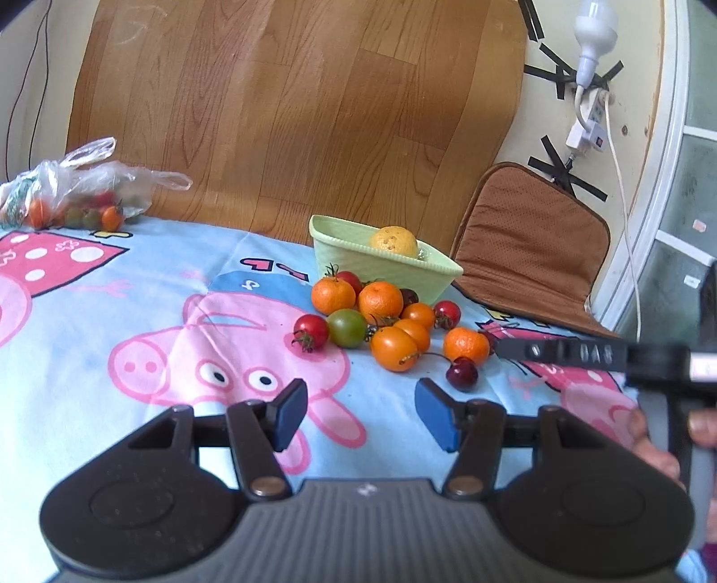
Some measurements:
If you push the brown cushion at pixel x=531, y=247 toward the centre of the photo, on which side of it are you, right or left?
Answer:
right
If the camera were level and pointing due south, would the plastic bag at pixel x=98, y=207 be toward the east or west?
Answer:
east
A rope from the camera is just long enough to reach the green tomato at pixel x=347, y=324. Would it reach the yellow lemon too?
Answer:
no
